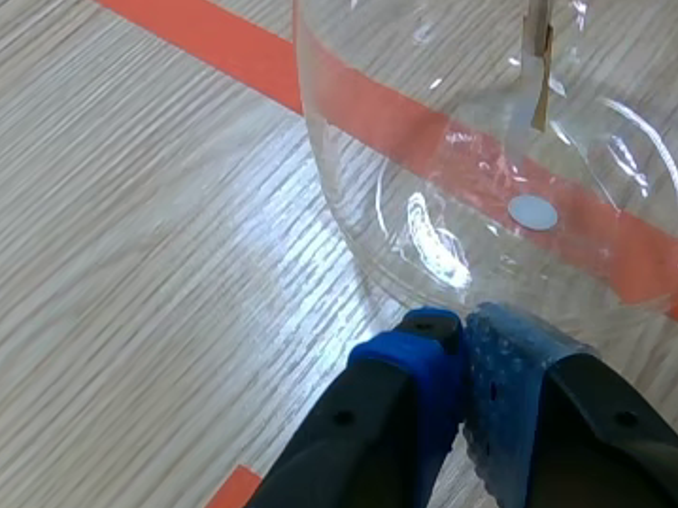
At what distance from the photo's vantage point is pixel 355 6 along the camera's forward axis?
9.18 inches

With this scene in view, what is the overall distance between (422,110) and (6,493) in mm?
139

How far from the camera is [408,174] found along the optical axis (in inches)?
7.61

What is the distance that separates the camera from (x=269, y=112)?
21.5 centimetres

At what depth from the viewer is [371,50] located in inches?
8.71

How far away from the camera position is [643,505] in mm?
74

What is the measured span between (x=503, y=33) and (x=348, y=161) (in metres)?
0.06

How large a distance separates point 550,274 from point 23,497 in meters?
0.13

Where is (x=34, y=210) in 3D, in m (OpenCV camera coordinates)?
(-0.082, -0.011, 0.211)

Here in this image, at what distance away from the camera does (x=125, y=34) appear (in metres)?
0.24

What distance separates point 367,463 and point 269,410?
87 millimetres

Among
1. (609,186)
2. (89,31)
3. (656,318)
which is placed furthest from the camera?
(89,31)

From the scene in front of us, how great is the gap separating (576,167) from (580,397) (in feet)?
0.35

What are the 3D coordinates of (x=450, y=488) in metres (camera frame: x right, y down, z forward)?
(0.023, 0.048, 0.148)

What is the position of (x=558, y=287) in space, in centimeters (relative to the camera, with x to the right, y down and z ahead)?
(5.1, 0.8, 16.7)

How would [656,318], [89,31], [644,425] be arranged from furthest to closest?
[89,31] > [656,318] > [644,425]

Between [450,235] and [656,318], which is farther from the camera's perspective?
[450,235]

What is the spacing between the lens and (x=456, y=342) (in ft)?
0.38

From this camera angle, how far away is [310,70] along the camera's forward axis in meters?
0.22

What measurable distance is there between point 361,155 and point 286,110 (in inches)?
1.15

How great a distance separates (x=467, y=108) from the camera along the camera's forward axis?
20.2 cm

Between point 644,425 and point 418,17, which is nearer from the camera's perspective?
point 644,425

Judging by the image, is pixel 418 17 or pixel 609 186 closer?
pixel 609 186
